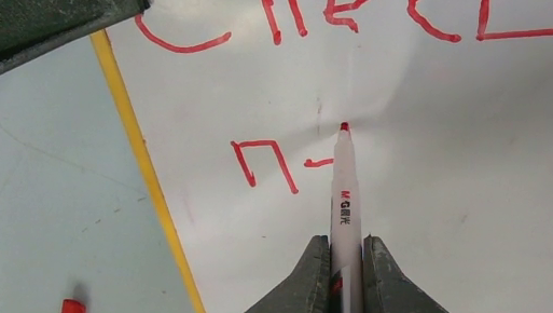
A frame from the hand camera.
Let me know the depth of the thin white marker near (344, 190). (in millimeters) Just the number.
161
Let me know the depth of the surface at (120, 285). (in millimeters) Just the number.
346
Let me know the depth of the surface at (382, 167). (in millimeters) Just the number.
206
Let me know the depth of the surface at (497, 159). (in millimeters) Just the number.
195
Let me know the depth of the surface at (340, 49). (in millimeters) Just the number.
172
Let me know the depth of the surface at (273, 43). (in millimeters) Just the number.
174
